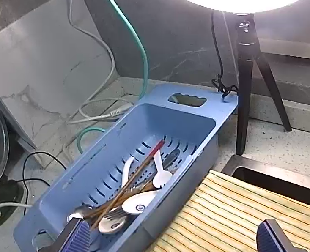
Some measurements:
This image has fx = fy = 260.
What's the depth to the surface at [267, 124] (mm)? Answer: Its depth is about 445 millimeters.
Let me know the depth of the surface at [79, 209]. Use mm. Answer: I'd say 386 millimeters.
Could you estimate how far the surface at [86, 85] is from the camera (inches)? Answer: It's 25.3 inches away.
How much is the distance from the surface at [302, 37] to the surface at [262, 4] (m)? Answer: It's about 0.161 meters.
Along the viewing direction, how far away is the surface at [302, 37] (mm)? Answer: 367 millimeters from the camera.
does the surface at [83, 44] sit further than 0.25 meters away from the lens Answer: yes
